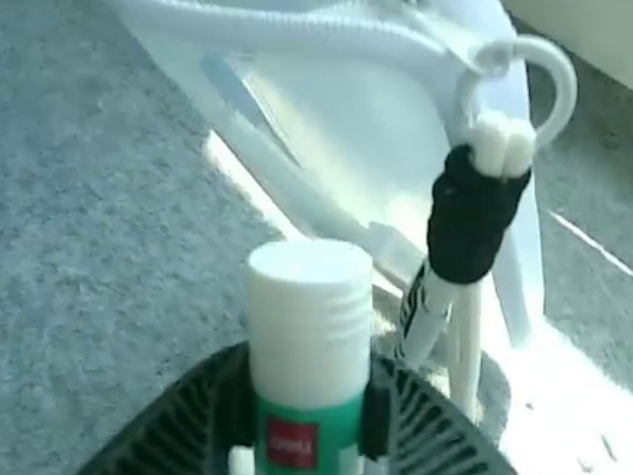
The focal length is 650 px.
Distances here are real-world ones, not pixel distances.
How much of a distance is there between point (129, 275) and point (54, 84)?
0.467 feet

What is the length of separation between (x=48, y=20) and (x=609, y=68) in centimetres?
37.0

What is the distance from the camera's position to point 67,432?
0.855 feet

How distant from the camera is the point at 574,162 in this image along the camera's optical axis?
0.390m

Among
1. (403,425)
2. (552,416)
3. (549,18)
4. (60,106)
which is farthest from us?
(549,18)

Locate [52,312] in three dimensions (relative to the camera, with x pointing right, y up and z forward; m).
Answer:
(-0.115, -0.033, 0.292)

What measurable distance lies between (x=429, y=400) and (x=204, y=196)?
25.1cm

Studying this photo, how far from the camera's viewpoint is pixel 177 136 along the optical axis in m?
0.367

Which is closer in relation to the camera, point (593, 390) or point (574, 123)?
point (593, 390)

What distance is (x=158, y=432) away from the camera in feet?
0.326

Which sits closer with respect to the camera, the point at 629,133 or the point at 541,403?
the point at 541,403

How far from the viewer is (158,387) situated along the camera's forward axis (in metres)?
0.276

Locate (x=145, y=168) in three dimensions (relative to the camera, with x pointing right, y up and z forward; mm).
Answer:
(-90, 36, 350)

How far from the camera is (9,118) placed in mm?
362

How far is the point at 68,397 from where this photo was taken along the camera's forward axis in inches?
10.60

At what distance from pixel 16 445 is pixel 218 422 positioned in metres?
0.186

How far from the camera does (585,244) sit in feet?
1.150
